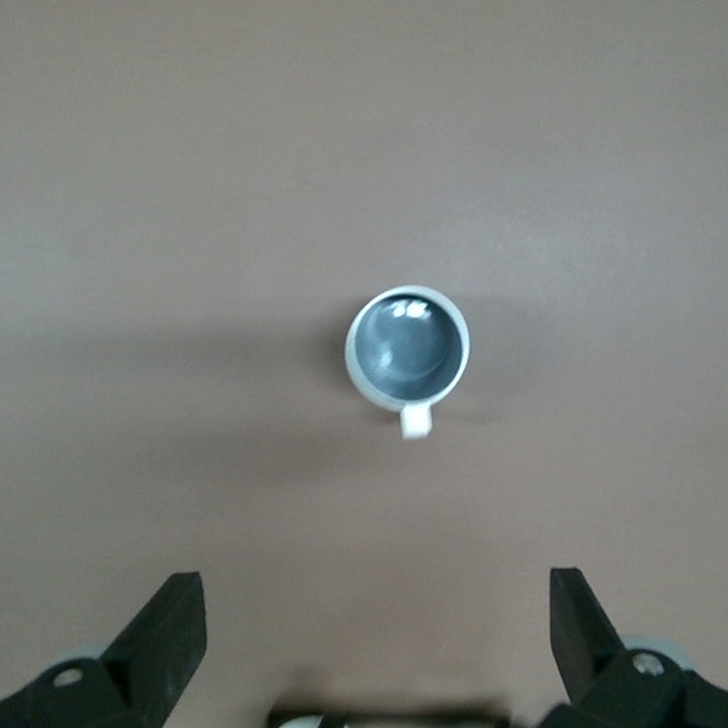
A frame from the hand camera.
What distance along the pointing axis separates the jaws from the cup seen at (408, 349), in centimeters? 30.3
